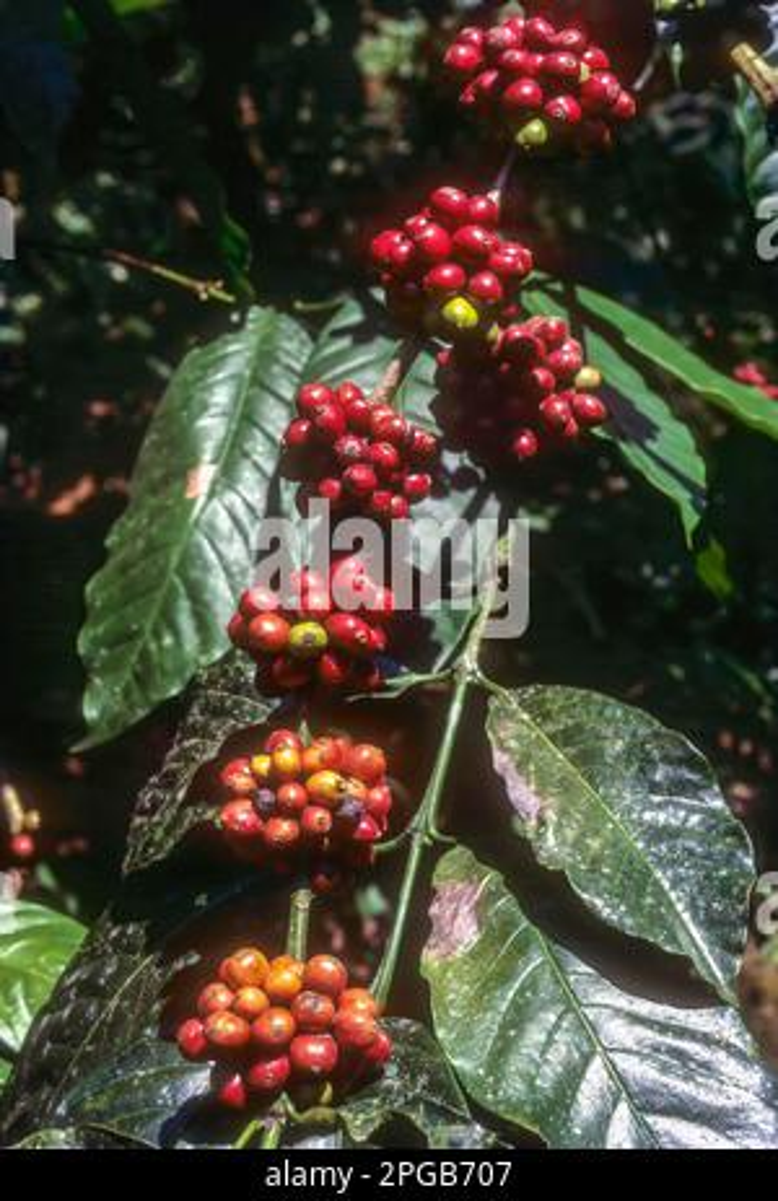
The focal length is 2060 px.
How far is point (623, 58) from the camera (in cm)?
62.2
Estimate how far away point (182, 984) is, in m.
0.552
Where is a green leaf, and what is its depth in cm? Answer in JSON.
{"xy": [188, 522], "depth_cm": 64.8}
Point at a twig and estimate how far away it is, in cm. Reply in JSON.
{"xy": [434, 787], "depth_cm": 56.2}
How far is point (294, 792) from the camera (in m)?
0.521
